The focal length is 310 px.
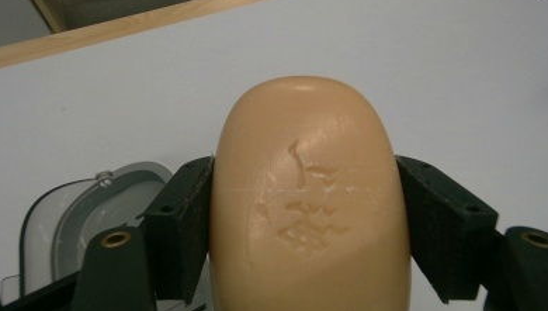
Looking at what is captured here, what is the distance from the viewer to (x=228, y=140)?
0.278 feet

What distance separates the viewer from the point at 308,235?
7.1 centimetres

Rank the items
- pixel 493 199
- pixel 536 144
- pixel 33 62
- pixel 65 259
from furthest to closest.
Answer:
pixel 33 62, pixel 536 144, pixel 493 199, pixel 65 259

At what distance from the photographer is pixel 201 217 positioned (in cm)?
7.8

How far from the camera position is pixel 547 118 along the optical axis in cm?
28.4

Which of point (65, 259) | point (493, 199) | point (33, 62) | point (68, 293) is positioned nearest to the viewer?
point (68, 293)

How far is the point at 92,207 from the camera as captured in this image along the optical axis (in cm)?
18.7

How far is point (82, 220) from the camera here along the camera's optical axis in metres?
0.184

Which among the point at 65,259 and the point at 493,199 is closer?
the point at 65,259

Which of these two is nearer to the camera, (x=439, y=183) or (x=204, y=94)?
(x=439, y=183)

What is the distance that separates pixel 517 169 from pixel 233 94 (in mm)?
253

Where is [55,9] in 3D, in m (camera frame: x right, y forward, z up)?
(-0.959, 1.330, 0.642)

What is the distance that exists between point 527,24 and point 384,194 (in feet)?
1.459

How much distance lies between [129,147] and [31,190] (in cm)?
7.8

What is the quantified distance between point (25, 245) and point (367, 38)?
356 millimetres

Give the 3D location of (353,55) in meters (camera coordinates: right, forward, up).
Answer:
(0.086, 0.334, 0.109)

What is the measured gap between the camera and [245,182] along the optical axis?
0.077m

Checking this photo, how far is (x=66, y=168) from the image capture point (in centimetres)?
24.5

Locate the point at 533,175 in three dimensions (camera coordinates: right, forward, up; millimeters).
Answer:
(211, 247, -16)

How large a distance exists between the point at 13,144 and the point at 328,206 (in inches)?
11.85

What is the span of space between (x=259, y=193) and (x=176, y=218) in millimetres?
21

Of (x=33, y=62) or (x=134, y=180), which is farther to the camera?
(x=33, y=62)

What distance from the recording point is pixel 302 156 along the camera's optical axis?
0.254 ft
